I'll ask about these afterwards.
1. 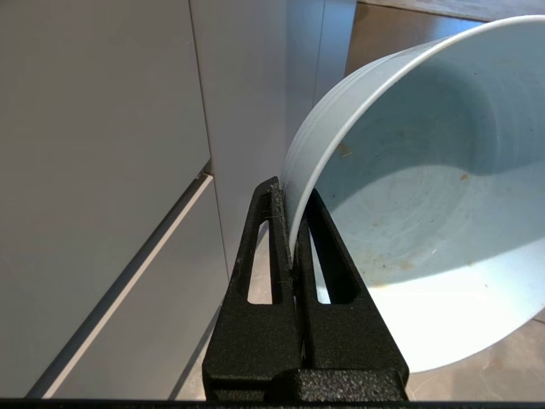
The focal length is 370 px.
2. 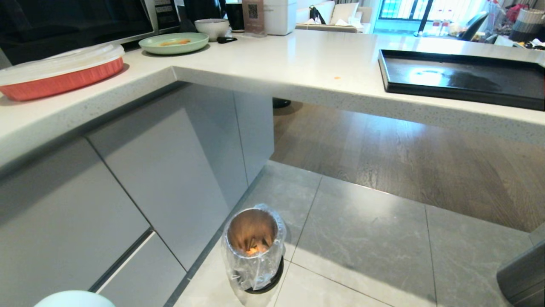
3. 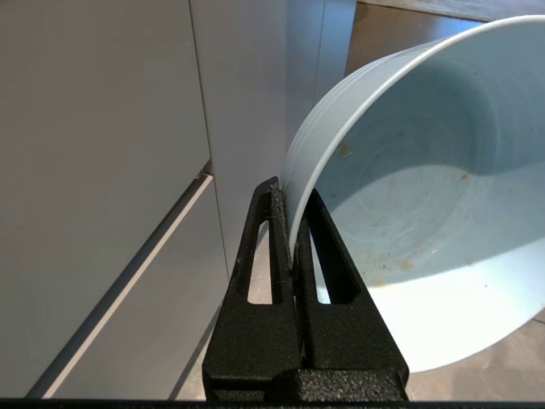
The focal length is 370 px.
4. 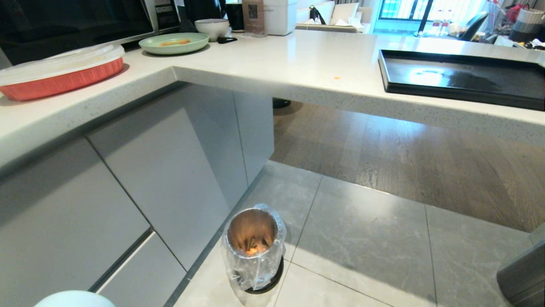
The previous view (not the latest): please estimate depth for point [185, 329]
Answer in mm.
564
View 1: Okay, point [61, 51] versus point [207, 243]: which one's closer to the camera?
point [61, 51]
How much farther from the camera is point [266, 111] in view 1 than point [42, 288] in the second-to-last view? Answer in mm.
366
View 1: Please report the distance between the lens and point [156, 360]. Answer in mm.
495
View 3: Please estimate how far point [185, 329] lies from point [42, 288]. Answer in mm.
321
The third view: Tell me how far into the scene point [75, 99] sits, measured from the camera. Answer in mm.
256
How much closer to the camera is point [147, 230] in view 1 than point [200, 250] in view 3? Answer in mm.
155
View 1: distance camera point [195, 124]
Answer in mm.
425
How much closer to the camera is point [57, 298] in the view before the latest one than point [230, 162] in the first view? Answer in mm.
265
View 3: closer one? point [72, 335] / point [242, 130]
point [72, 335]
